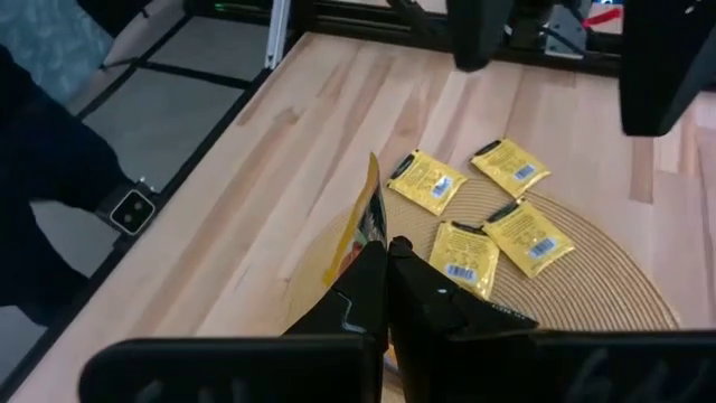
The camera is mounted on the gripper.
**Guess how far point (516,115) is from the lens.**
Somewhere near 48.0 cm.

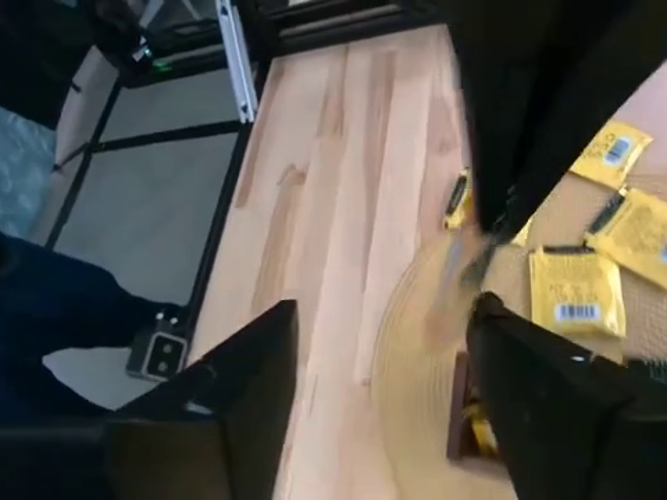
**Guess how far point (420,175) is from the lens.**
Somewhere near 45.6 cm.

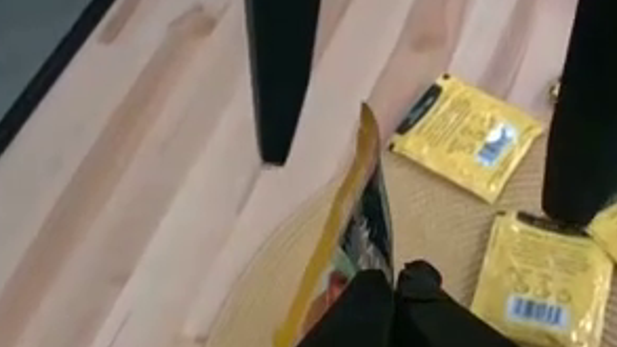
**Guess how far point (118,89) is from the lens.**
Somewhere near 49.8 cm.

